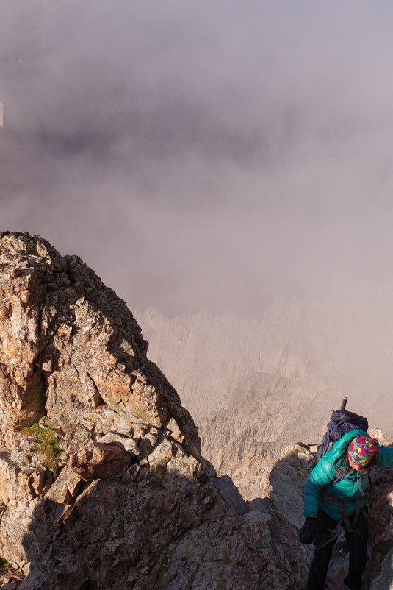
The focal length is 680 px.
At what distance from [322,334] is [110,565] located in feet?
226

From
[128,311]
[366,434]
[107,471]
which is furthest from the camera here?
[128,311]

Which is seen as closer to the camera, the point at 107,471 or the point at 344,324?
the point at 107,471

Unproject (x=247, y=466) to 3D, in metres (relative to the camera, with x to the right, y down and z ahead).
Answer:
(3.80, 13.12, 54.51)

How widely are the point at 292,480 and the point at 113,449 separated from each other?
638cm

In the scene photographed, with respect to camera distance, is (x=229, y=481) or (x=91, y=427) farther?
(x=229, y=481)

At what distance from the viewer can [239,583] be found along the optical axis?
11.0 m

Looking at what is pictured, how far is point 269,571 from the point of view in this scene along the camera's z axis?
11.1m

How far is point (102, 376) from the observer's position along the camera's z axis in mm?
13477

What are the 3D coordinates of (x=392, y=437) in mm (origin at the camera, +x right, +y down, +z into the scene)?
(15584, 11268, 57037)

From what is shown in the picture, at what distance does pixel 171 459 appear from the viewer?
12547 millimetres

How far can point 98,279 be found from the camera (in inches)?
622

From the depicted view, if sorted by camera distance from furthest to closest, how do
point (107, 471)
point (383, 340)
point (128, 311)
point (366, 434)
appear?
point (383, 340) > point (128, 311) > point (107, 471) > point (366, 434)

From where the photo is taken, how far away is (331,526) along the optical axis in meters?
10.9

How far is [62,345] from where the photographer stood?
45.2 feet

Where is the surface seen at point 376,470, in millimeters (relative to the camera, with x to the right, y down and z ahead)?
(3055, 2973, 12242)

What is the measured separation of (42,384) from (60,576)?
11.7 feet

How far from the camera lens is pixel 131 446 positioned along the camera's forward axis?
502 inches

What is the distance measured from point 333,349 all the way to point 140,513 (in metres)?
67.0

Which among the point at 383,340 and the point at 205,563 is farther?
the point at 383,340

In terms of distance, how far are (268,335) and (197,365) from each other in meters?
8.81

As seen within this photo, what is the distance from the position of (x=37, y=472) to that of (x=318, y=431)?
55698 mm

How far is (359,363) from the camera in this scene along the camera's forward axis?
74.0 m
